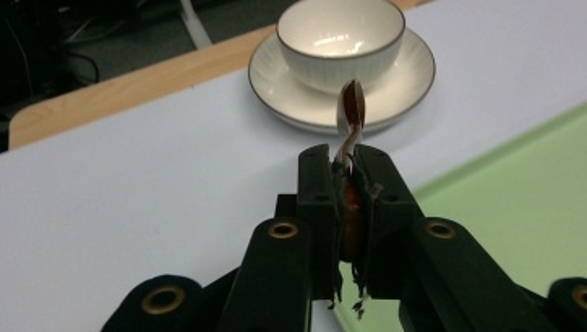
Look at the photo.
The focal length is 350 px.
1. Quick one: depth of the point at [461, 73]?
36.0 cm
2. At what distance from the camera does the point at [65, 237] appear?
28.4 cm
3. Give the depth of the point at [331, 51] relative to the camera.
35.5 cm
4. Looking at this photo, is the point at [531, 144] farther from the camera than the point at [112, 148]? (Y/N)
N
